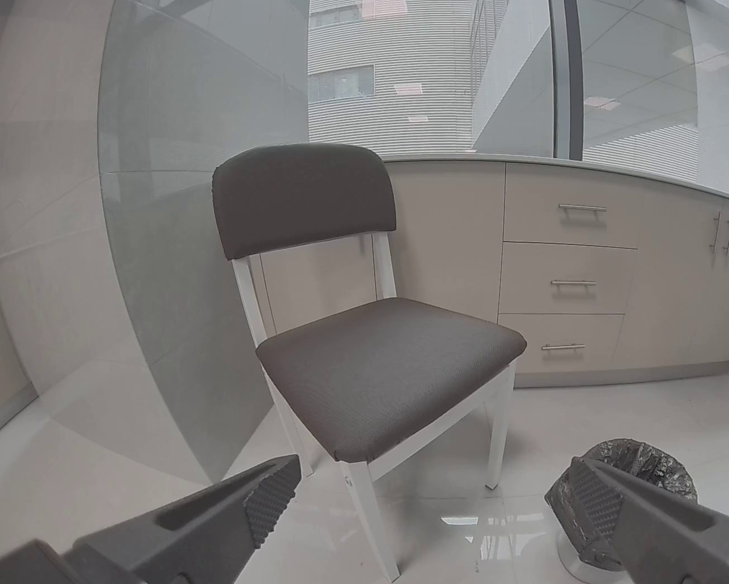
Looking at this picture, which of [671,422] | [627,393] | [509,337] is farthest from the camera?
[627,393]

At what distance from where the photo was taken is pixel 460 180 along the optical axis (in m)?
0.734

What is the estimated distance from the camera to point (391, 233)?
826 millimetres

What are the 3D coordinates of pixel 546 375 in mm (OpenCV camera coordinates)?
(656, 302, 889)

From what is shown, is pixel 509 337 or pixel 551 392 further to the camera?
pixel 551 392

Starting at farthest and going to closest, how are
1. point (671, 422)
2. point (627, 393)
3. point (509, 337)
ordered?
1. point (627, 393)
2. point (671, 422)
3. point (509, 337)

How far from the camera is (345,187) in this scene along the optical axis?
612 mm

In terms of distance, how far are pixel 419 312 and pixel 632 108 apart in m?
1.402

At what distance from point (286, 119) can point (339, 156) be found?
0.740 meters

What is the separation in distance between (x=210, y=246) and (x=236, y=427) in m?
0.540

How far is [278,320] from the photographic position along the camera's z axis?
1011mm

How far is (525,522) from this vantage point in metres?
0.466

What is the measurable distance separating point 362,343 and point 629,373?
3.584 ft

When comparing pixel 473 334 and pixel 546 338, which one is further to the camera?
pixel 546 338

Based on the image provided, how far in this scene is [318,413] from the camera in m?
0.331

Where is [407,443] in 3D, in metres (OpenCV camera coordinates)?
(0.048, 0.187, 0.327)

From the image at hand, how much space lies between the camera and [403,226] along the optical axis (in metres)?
0.813

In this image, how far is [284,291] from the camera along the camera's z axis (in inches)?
38.16

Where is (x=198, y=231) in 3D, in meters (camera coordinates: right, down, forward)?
(-0.444, -0.163, 0.736)

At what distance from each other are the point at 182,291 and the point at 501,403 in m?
0.779

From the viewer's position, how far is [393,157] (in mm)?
748

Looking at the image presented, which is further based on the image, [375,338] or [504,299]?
[504,299]

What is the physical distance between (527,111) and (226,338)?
4.922 feet
